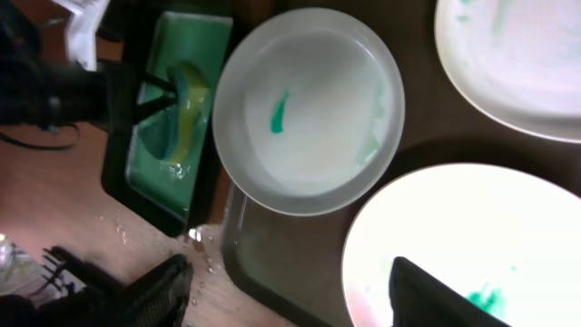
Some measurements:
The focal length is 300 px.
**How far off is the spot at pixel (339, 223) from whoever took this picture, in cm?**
28.1 centimeters

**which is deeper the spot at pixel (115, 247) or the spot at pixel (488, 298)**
the spot at pixel (115, 247)

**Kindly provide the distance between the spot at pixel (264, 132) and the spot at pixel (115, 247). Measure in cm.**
34.3 centimeters

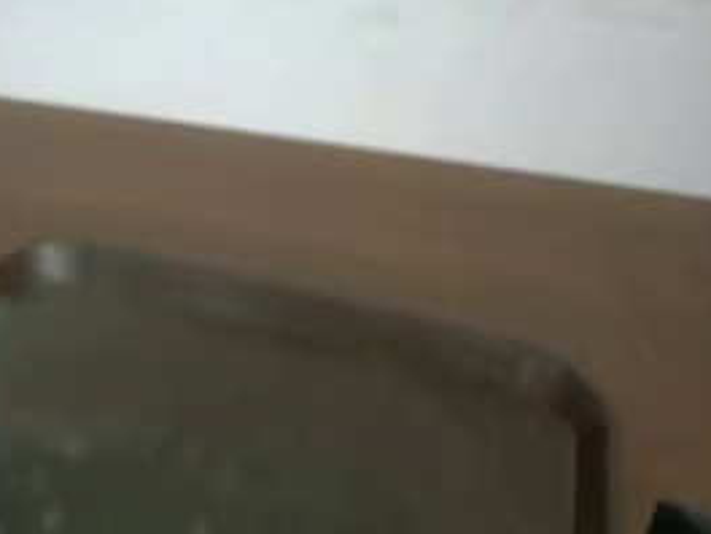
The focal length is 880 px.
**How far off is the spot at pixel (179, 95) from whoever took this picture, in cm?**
64.5 centimeters

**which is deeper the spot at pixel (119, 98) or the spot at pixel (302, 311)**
the spot at pixel (119, 98)

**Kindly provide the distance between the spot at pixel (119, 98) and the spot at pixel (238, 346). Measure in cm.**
31.3 centimeters

